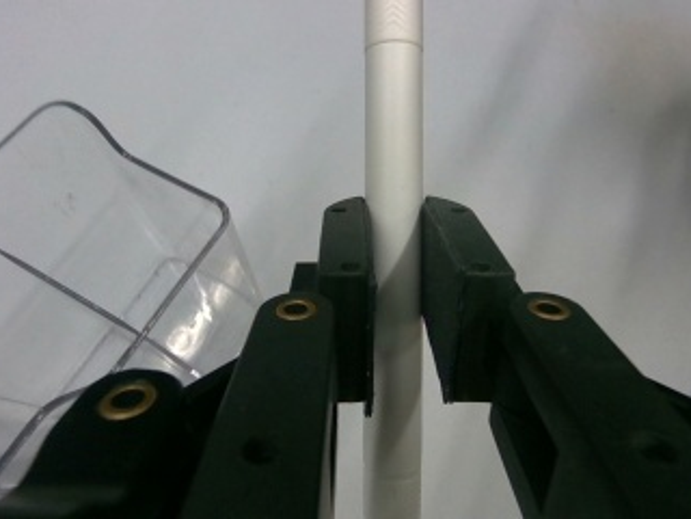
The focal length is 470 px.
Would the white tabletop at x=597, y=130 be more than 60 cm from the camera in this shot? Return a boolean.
false

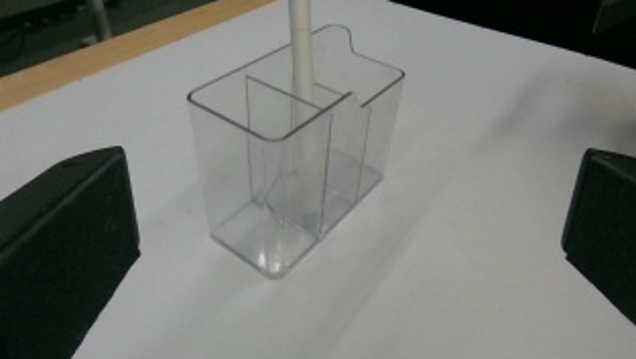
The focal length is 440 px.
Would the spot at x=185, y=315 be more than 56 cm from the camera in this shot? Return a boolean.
false

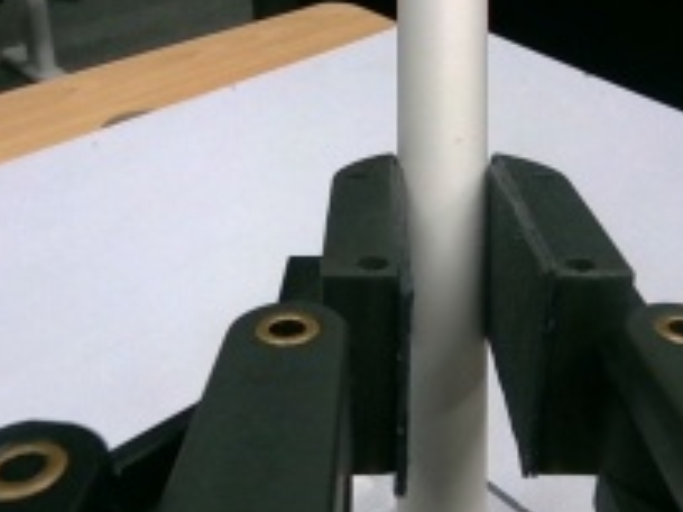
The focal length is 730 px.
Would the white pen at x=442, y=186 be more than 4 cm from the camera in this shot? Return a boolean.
true

